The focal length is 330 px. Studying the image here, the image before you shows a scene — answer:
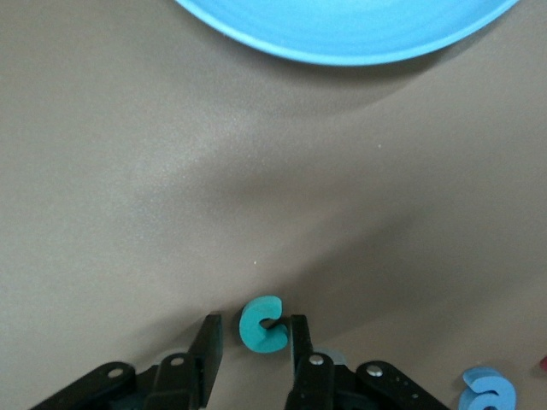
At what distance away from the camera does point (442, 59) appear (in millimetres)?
153

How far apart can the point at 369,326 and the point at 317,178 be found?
3.04 inches

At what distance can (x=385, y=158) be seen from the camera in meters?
0.156

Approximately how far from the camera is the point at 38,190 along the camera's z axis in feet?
0.493

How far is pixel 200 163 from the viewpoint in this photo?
152mm

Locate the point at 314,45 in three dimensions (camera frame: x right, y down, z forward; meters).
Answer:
(0.015, -0.066, 0.132)

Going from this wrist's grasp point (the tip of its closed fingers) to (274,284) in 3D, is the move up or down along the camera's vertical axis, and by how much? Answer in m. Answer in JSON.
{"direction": "up", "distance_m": 0.026}

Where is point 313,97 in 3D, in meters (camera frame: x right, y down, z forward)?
(0.017, -0.051, 0.152)

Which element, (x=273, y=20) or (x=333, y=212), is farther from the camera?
(x=333, y=212)

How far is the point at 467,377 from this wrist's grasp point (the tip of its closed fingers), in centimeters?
10.9

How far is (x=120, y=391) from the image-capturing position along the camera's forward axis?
104mm

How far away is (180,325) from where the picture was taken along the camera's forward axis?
15.9 centimetres

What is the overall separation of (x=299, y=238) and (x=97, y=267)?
3.79 inches

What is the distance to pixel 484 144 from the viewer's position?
0.157 m

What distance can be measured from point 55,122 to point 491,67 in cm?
20.3

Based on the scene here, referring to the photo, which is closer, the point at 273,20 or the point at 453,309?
the point at 273,20

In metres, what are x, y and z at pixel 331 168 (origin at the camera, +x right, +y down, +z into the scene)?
(0.026, -0.019, 0.155)

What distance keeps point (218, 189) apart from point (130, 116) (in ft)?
0.168

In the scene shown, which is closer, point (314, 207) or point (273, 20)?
point (273, 20)

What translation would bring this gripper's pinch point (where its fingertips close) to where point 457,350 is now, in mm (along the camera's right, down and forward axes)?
(102, 10, 2)

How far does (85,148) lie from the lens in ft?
0.490

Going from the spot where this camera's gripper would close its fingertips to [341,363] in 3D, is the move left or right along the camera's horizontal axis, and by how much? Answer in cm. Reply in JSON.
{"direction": "right", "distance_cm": 4.2}

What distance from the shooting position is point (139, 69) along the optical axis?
0.148 metres

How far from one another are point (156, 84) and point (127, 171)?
0.041 m

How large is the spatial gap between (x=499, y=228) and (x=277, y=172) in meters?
0.113
